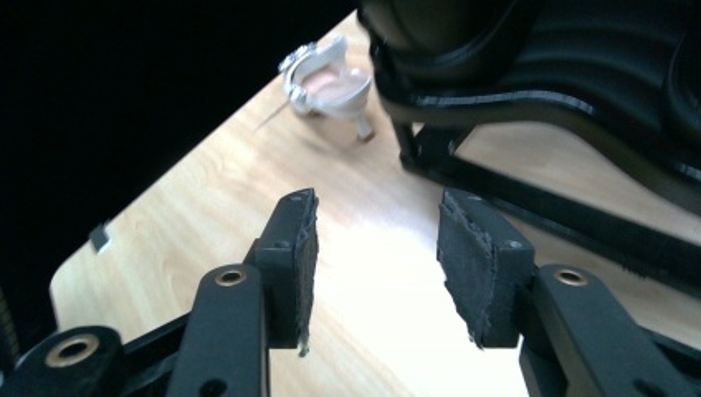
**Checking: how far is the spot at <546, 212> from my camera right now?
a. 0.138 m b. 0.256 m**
b. 0.256 m

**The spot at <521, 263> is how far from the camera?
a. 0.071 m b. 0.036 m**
a. 0.071 m

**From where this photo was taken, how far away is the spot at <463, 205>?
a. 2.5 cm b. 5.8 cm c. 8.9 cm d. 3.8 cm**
c. 8.9 cm

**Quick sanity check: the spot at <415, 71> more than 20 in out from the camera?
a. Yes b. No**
b. No

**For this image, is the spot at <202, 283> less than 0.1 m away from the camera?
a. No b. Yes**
b. Yes

